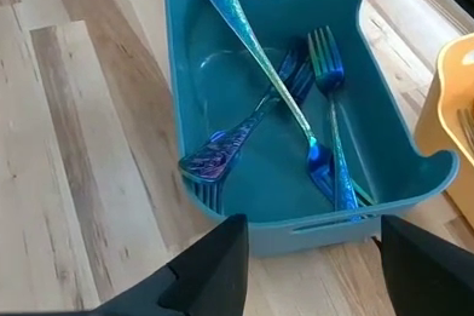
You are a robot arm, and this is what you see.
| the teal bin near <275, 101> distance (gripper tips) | 176 mm |
